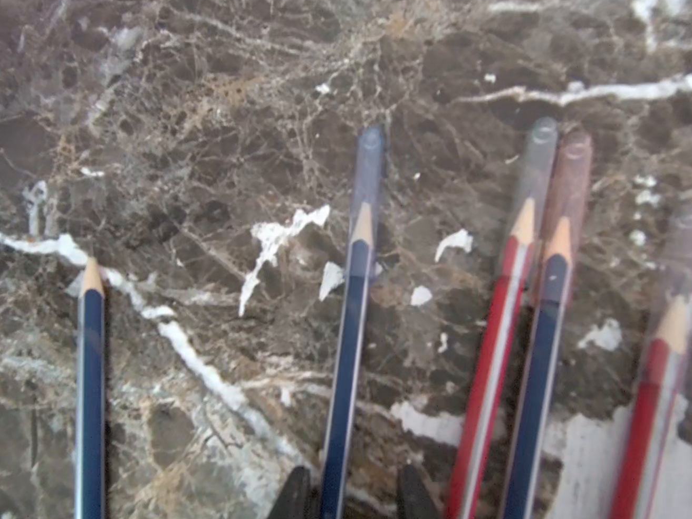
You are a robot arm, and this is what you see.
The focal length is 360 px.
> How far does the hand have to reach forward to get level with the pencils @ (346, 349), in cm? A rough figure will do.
2
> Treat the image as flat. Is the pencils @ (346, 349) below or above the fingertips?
Above.
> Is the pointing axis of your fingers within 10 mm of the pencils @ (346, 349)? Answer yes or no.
No.
